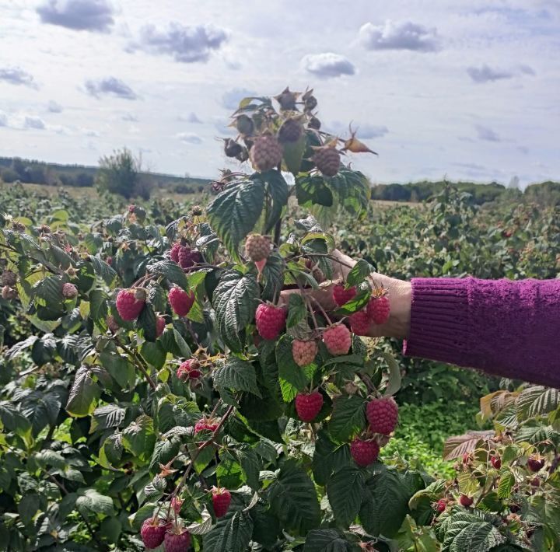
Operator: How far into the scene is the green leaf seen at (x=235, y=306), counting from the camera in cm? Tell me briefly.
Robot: 81.4 centimetres.
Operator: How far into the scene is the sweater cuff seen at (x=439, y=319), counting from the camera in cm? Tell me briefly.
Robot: 106.8 centimetres.
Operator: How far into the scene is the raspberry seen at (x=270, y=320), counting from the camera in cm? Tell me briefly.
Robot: 82.2 centimetres.
